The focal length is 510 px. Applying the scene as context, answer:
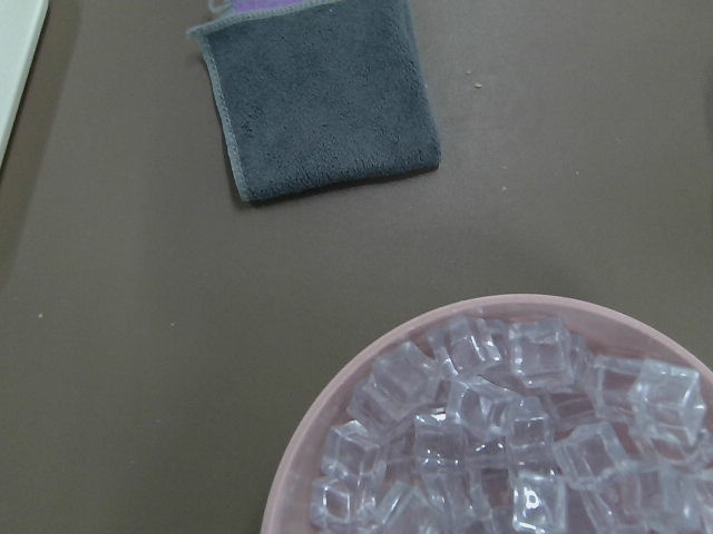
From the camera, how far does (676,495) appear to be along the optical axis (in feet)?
0.700

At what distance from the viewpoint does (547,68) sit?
12.90 inches

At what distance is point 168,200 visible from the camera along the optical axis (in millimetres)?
308

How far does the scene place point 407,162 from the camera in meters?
0.303

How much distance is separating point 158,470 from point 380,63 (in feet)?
0.876

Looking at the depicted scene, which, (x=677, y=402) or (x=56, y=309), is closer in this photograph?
(x=677, y=402)

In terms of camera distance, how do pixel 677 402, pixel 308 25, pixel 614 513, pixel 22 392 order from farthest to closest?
pixel 308 25, pixel 22 392, pixel 614 513, pixel 677 402

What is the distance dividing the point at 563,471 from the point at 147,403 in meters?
0.218

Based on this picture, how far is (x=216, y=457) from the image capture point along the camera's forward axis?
0.930 ft

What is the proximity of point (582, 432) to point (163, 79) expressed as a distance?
0.306 metres

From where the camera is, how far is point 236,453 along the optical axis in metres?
0.284

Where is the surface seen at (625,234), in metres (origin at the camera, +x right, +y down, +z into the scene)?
(0.161, -0.019, 0.310)

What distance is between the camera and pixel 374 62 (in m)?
0.314

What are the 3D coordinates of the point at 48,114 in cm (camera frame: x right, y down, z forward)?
(-19.0, -9.3, 31.5)

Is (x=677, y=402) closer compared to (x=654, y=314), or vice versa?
(x=677, y=402)

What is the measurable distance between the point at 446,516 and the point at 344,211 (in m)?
0.172

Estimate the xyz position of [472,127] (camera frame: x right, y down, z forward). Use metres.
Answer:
(0.071, -0.086, 0.320)

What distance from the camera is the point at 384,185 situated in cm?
31.2

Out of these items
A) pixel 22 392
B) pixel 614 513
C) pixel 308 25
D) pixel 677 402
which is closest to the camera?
pixel 677 402

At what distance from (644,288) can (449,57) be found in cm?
18.5

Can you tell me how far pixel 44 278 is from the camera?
0.979 ft

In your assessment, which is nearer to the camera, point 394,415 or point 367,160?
point 394,415
